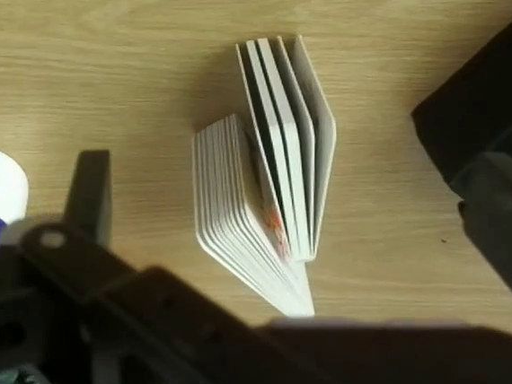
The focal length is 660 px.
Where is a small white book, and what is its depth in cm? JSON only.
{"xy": [264, 150], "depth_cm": 34.2}
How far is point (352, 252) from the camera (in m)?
0.502
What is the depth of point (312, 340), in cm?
9.2
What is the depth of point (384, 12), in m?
0.390
